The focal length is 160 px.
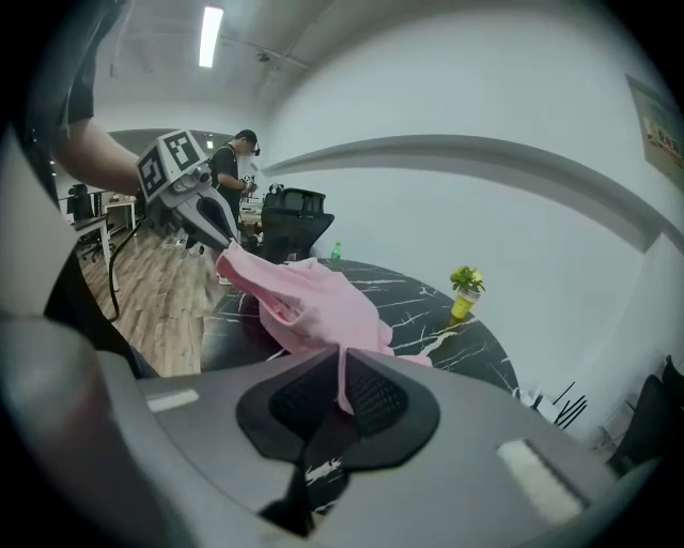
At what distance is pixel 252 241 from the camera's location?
1233 millimetres

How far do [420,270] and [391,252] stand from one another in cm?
24.5

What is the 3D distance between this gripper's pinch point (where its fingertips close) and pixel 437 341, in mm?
358

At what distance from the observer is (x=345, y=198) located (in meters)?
1.408

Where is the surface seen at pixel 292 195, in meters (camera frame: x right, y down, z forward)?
(-0.340, -0.464, 0.930)

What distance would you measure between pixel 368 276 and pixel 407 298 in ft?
0.590

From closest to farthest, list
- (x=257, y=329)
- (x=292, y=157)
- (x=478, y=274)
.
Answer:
(x=257, y=329)
(x=478, y=274)
(x=292, y=157)

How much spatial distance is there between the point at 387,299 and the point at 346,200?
1155mm

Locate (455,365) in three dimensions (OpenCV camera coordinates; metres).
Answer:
(0.237, 0.209, 0.281)

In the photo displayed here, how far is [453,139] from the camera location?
0.623 metres

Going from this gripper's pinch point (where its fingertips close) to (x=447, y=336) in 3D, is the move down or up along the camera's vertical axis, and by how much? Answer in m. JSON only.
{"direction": "down", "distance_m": 0.126}

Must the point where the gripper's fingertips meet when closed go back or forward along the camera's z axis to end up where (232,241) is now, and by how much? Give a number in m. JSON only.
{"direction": "forward", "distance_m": 0.115}

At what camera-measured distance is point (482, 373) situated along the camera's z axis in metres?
0.261

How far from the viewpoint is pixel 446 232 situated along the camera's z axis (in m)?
0.837

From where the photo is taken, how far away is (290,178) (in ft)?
7.351

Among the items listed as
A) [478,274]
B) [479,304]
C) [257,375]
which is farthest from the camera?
[479,304]

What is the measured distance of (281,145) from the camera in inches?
83.92

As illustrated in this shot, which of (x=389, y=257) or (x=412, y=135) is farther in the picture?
(x=389, y=257)

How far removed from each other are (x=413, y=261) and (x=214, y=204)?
102.9 cm

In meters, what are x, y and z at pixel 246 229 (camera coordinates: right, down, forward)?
(-0.912, -0.363, 1.308)

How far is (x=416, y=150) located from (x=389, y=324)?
3.657 feet

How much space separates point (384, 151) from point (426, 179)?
445 millimetres

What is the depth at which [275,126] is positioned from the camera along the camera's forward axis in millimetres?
2365

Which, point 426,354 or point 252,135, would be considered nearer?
point 426,354

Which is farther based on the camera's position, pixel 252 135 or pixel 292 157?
pixel 292 157

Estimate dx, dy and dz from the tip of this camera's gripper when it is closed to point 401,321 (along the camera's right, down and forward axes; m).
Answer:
(0.152, 0.085, 0.298)

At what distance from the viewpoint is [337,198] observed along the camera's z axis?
1.493 metres
